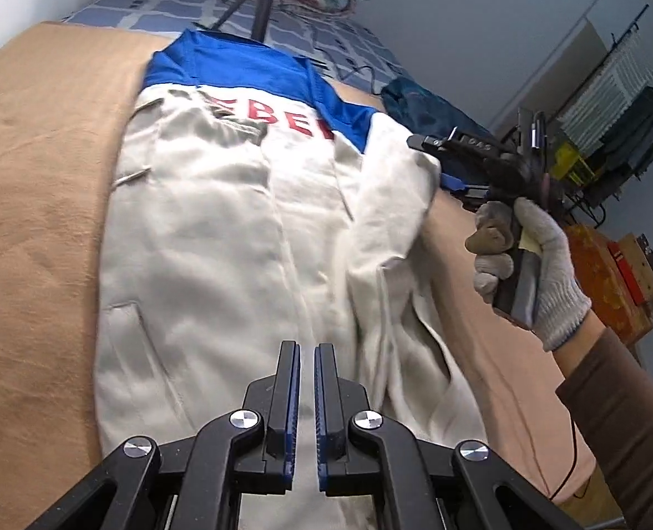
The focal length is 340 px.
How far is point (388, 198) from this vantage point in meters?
0.365

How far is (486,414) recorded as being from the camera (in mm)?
326

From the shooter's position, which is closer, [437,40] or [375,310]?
[375,310]

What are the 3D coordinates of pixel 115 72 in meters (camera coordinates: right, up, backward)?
(-0.276, 0.261, -0.343)

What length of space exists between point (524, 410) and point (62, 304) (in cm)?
49.9

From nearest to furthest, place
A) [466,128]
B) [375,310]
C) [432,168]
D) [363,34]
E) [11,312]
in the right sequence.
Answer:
1. [11,312]
2. [375,310]
3. [432,168]
4. [466,128]
5. [363,34]

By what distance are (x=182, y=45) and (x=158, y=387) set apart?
49.1 centimetres

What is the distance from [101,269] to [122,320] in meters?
0.046

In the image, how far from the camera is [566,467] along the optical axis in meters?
0.354

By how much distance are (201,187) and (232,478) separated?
9.92 inches

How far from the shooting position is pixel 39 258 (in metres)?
0.189

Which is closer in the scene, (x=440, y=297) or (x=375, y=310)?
(x=375, y=310)

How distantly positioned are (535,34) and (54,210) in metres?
2.714

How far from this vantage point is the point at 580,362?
0.813ft

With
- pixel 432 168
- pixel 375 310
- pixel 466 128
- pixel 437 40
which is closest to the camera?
pixel 375 310

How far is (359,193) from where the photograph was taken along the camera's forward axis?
0.383 meters

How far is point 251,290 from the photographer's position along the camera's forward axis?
249 mm

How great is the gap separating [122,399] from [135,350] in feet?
0.105

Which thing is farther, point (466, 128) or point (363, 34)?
point (363, 34)

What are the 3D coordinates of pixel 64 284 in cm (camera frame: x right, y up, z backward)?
(-18.4, -1.3, -19.2)

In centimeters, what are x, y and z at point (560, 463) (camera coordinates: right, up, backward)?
(34.6, -28.1, -35.1)

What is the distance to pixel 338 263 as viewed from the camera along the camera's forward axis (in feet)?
1.023

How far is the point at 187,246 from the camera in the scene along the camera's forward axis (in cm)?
23.5
